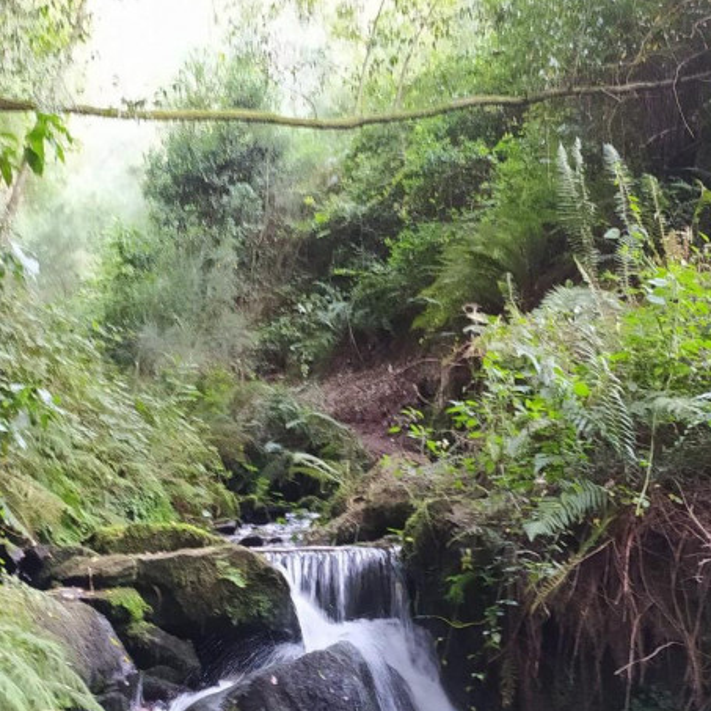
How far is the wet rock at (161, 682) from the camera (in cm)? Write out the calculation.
Opposite edges: (142, 688), (188, 688)
Physical span ~ 28.4 cm
Apparent span = 188 - 142 = 46 px
Focal length ~ 870 px
Depth = focal length * physical span / apparent span = 870 * 28.4 / 46 = 537.1 cm
